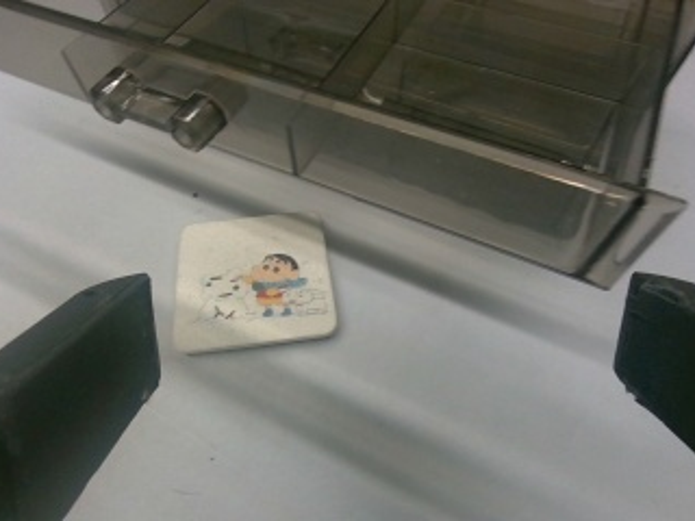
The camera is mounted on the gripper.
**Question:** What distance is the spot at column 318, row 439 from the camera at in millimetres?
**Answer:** 148 millimetres.

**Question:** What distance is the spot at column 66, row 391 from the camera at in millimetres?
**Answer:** 63 millimetres.

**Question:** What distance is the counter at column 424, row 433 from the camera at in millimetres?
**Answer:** 150 millimetres.

